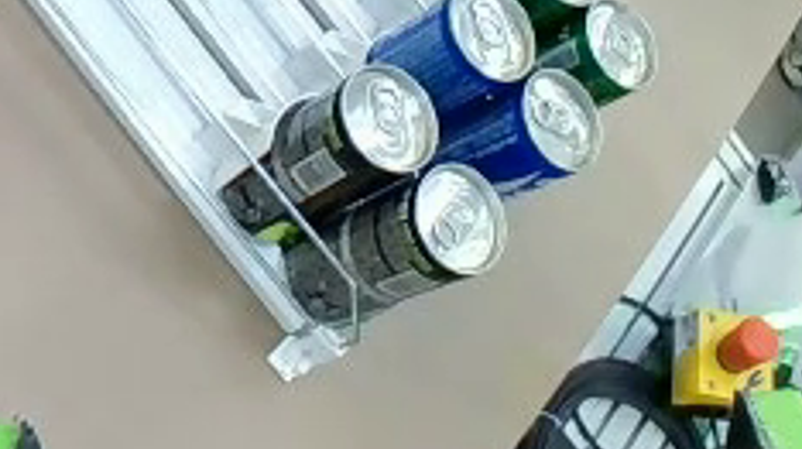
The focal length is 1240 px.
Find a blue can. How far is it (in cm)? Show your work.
Position in the image: (471, 49)
Opposite edges: (423, 81), (523, 13)
Size in pixels = sqrt((523 - 423)^2 + (81 - 13)^2) = 121 px
True size: about 5.8 cm
Distance from the camera = focal length * true size / size in pixels = 1240 * 5.8 / 121 = 59.4 cm
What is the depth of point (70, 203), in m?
0.587
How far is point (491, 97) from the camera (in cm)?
58.7
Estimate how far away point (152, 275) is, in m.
0.599
